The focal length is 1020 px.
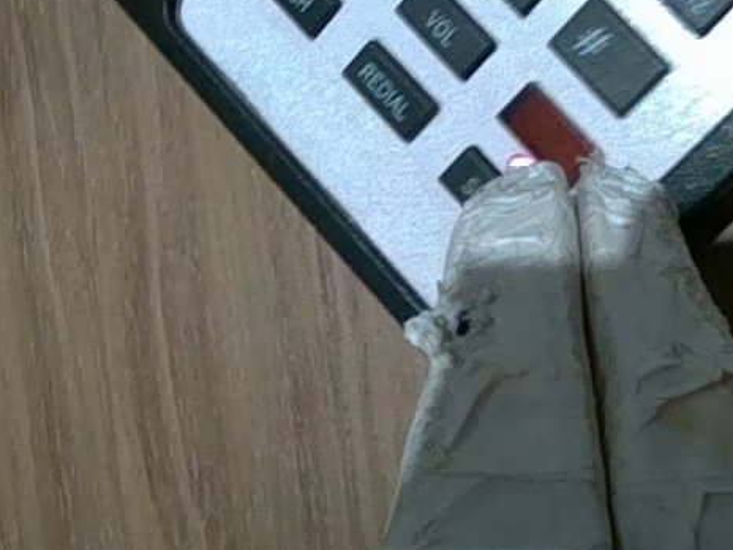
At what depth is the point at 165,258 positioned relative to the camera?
200 millimetres

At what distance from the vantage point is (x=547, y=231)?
9.9 cm

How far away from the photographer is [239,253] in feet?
0.637

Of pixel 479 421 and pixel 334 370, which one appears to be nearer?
pixel 479 421

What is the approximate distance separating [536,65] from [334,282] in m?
0.061

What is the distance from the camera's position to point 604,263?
9.6 centimetres

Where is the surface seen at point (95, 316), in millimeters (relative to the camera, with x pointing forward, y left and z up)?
(207, 52, -8)

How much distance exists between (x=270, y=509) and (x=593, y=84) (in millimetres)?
101

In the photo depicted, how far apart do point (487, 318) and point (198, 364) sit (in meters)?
0.116

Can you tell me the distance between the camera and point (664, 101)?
0.137 m

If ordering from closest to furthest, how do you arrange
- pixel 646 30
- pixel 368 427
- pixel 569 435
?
pixel 569 435, pixel 646 30, pixel 368 427

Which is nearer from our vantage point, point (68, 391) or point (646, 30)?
point (646, 30)

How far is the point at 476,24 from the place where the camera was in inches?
5.74

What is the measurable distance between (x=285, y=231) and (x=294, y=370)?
2.6 centimetres

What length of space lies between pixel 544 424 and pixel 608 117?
7.1cm

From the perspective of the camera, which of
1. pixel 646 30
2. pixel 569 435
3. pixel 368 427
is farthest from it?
pixel 368 427

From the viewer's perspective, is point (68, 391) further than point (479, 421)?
Yes

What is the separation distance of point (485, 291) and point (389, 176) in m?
0.062

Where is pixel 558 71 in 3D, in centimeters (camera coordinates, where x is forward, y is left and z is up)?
(14.3, -2.7, 2.9)

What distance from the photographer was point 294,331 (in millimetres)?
190

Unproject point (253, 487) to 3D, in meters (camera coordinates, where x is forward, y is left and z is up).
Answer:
(0.194, 0.021, -0.040)

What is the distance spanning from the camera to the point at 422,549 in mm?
75

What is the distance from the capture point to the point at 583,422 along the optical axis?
8.1 centimetres
